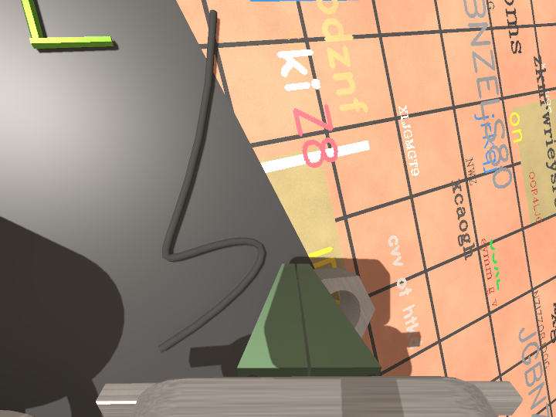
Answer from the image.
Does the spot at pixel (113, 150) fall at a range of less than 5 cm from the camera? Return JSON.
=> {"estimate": false}
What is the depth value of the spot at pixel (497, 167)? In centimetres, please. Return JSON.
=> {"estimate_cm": 20.4}
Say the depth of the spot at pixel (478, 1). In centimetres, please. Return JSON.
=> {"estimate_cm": 19.5}
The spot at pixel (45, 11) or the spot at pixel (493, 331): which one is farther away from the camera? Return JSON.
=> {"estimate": "spot at pixel (493, 331)"}
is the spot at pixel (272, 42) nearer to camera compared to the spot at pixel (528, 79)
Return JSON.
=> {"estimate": true}
